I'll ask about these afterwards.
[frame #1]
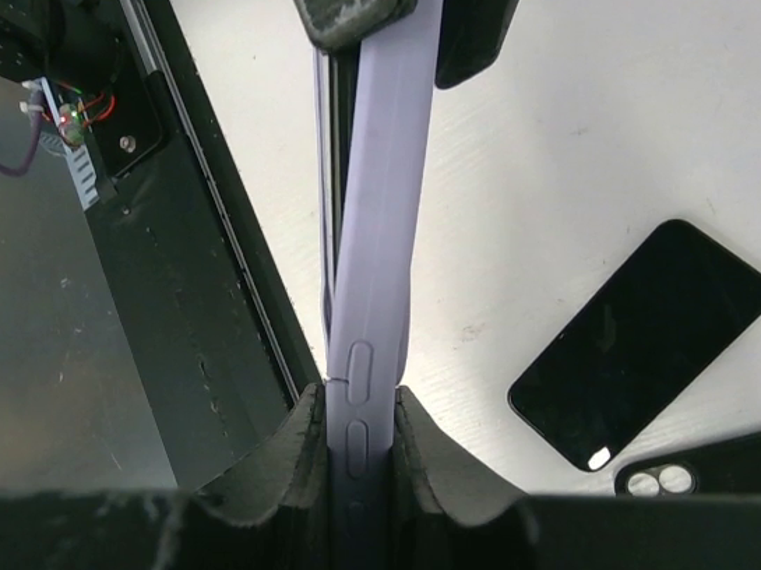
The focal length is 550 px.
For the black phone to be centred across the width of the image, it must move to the left.
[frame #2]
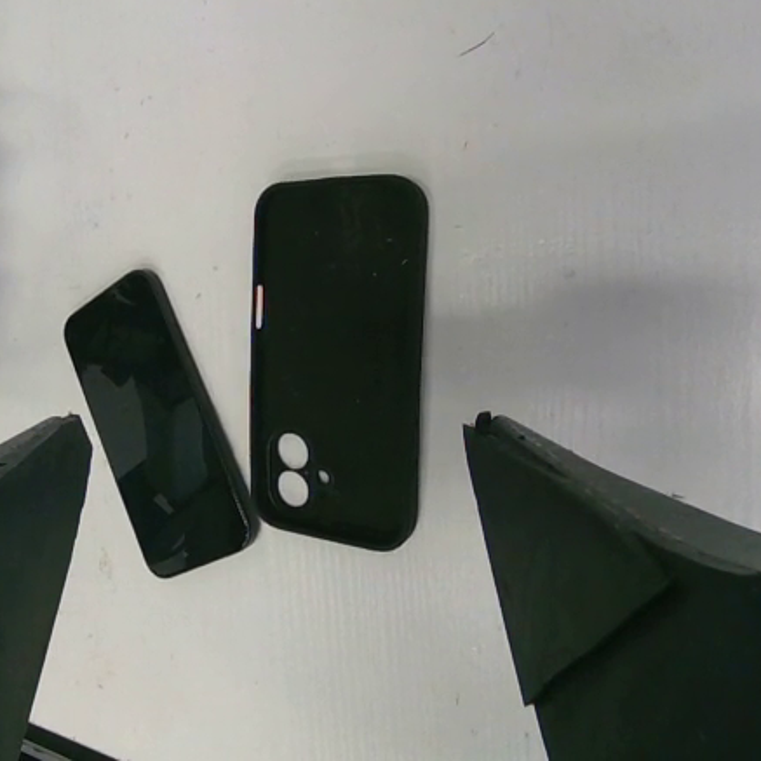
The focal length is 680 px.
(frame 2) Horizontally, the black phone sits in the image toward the left.
